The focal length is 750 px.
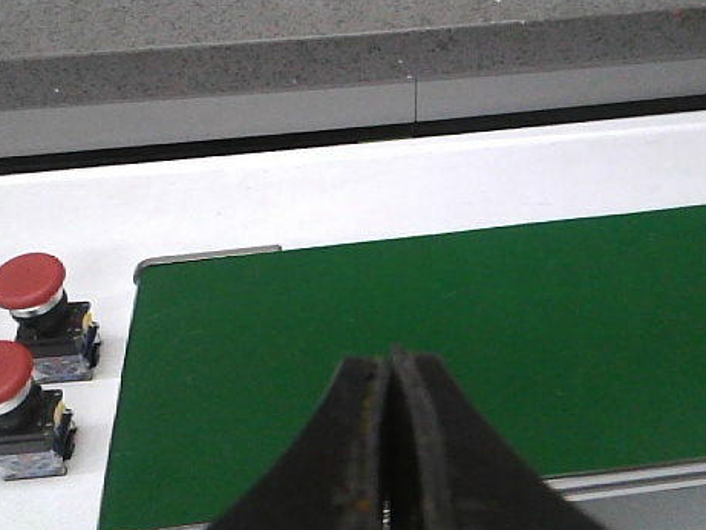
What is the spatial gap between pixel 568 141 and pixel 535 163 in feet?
0.128

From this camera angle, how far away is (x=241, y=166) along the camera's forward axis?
0.578 metres

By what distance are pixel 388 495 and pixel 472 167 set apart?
0.469 meters

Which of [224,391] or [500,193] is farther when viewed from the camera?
[500,193]

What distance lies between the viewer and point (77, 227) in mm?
539

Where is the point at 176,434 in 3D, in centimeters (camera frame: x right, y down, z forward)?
(-7.7, 7.4, 33.8)

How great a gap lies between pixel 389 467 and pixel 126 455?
250 millimetres

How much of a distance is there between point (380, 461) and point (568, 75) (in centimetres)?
52.2

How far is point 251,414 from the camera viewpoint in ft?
1.124

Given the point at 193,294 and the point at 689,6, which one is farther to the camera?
the point at 689,6

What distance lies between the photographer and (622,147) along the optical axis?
0.562 meters

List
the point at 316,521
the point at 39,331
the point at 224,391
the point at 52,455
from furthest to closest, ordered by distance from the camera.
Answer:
the point at 39,331 > the point at 52,455 > the point at 224,391 > the point at 316,521

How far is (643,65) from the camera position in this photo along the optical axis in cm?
56.0

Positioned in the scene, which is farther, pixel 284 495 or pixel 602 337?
pixel 602 337

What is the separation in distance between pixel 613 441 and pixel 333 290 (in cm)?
15.3

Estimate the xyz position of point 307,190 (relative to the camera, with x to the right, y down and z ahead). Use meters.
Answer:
(-0.034, -0.055, 0.553)

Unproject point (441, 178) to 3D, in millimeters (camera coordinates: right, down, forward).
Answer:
(66, -64, 553)

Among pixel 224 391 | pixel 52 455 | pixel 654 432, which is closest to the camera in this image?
pixel 654 432

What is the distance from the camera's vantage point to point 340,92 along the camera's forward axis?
21.92 inches

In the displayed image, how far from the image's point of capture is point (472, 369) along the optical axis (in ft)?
1.150

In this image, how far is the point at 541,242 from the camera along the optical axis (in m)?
0.404

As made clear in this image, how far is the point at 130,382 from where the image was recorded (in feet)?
1.180

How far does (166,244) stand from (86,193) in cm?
9.0
